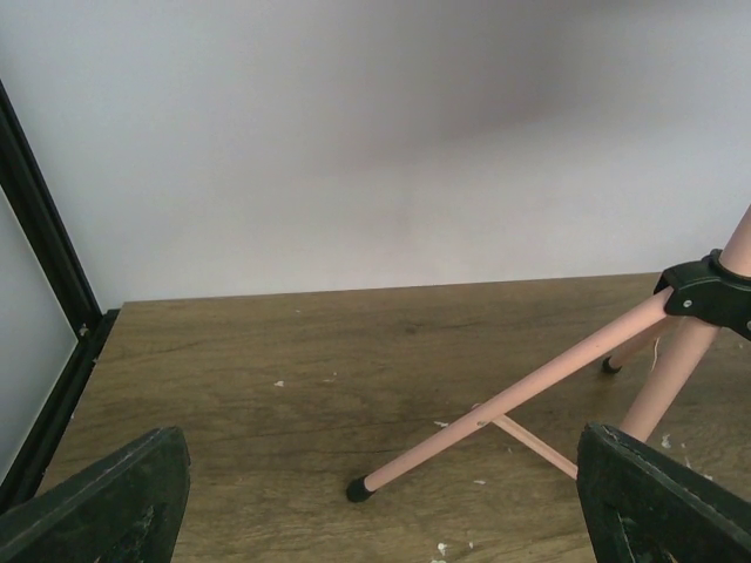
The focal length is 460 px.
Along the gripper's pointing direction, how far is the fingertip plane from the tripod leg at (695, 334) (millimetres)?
158 mm.
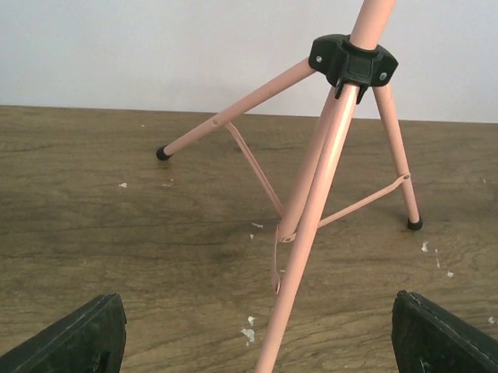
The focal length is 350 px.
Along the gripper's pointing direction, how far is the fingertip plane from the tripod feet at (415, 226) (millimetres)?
345 mm.
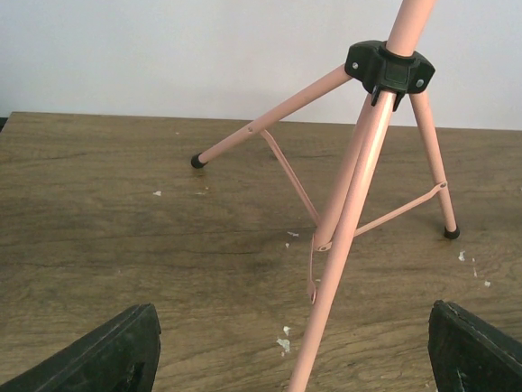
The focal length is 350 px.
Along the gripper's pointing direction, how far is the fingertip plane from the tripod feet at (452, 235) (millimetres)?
345 mm.
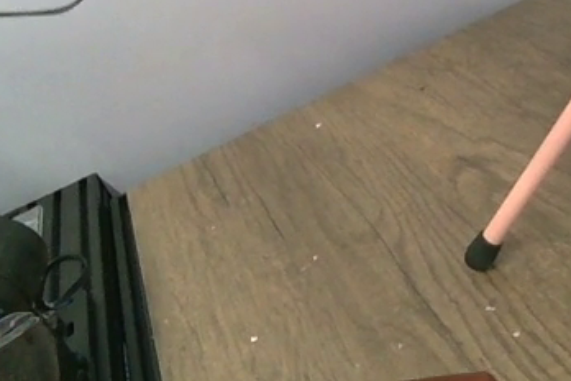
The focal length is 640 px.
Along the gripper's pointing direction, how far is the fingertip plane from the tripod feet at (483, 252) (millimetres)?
279 mm.
